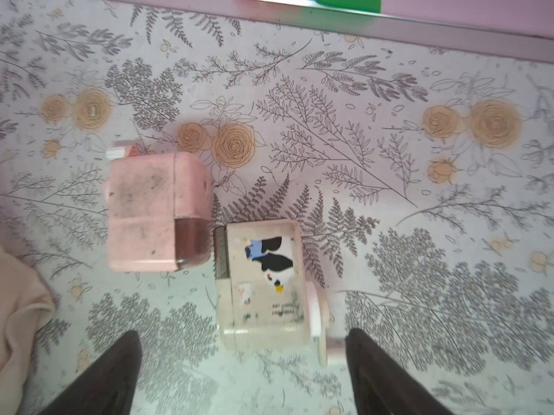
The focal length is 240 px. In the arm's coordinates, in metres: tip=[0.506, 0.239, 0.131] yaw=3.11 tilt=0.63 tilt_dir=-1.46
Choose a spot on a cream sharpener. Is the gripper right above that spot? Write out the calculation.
Cream sharpener: at (259, 285)
Spot straight below the gripper: (252, 308)
Gap right in the image: about 0.004 m
Gap up in the image: about 0.014 m
Image right, in the arm's axes = (cos(yaw), sin(yaw)) = (cos(3.11), sin(3.11)) = (-1.000, 0.032)
Image up, in the arm's axes = (-sin(yaw), cos(yaw)) = (-0.032, -1.000)
Move = gap right * image right + gap up * image up = 0.004 * (-1.000, 0.032) + 0.014 * (-0.032, -1.000) = (-0.004, -0.014) m
Target = tip + move = (0.506, 0.239) + (-0.004, -0.014) = (0.502, 0.225) m
Length of the move = sqrt((-0.004)^2 + (-0.014)^2) = 0.015 m
Lined up (within 0.02 m)? 0.015 < 0.02, so yes
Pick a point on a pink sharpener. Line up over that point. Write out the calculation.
Pink sharpener: at (155, 214)
Spot straight below the gripper: (252, 308)
Gap right in the image: about -0.066 m
Gap up in the image: about 0.058 m
Image right, in the arm's axes = (cos(yaw), sin(yaw)) = (cos(3.11), sin(3.11)) = (-1.000, 0.032)
Image up, in the arm's axes = (-sin(yaw), cos(yaw)) = (-0.032, -1.000)
Move = gap right * image right + gap up * image up = -0.066 * (-1.000, 0.032) + 0.058 * (-0.032, -1.000) = (0.064, -0.060) m
Target = tip + move = (0.506, 0.239) + (0.064, -0.060) = (0.570, 0.179) m
Length of the move = sqrt(0.064^2 + (-0.060)^2) = 0.088 m
Lined up to begin with (within 0.02 m)? 0.088 >= 0.02, so no
